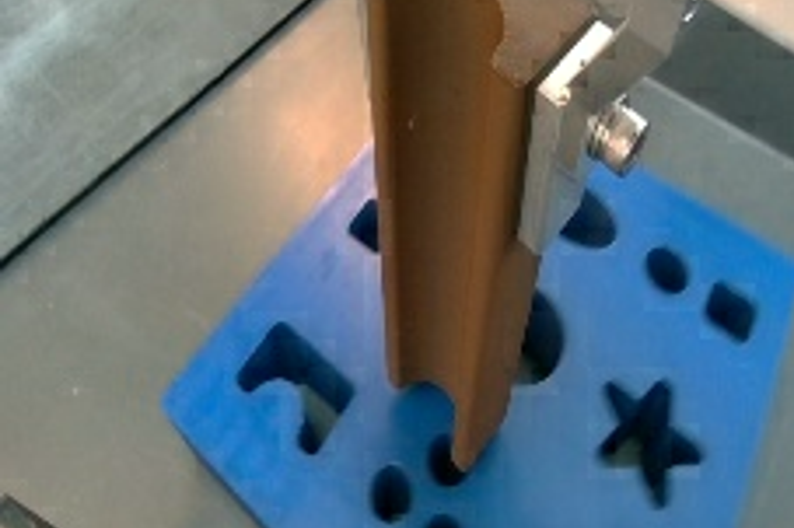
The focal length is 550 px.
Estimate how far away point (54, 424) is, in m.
0.296
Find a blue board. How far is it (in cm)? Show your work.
Location: (659, 337)
Edges: (205, 347), (746, 492)
Span in pixels = √((746 - 205)² + (492 - 347)²) = 560 px
Physical span ≈ 24.6 cm
Distance from the camera = focal length · physical span / span in pixels = 550 · 24.6 / 560 = 24.2 cm
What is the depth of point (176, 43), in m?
0.403
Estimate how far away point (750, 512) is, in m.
0.272
